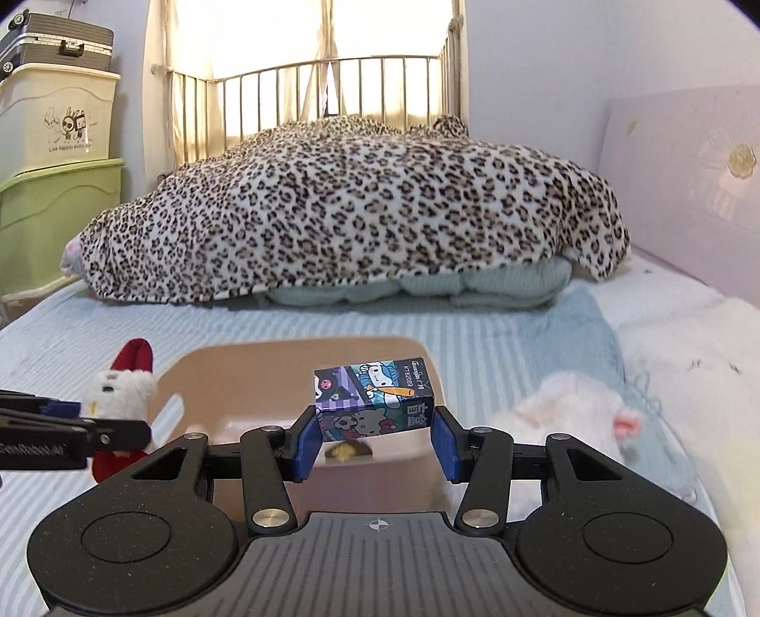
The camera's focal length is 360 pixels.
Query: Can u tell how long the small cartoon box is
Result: 43 millimeters
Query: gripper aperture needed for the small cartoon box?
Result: 29 millimeters
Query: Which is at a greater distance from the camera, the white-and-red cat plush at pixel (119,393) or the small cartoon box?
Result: the white-and-red cat plush
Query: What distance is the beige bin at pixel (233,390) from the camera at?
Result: 433 millimeters
